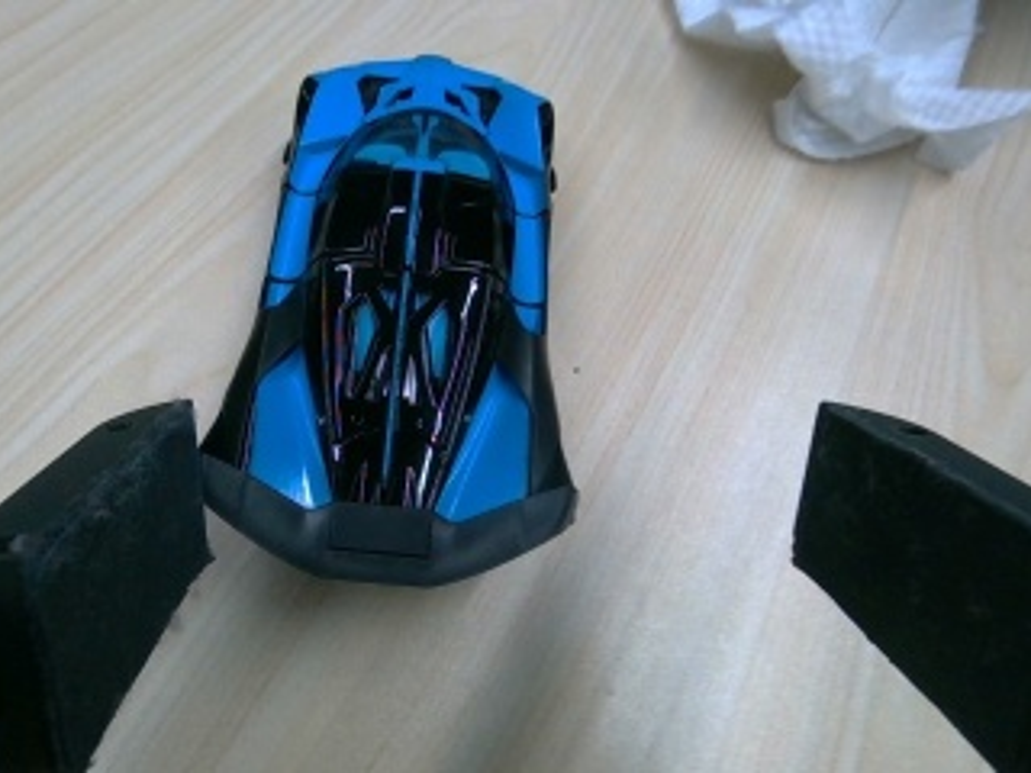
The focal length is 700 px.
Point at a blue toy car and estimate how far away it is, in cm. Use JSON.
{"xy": [388, 475], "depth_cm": 12.7}
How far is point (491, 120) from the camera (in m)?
0.177
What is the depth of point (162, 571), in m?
0.082
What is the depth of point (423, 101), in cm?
17.8
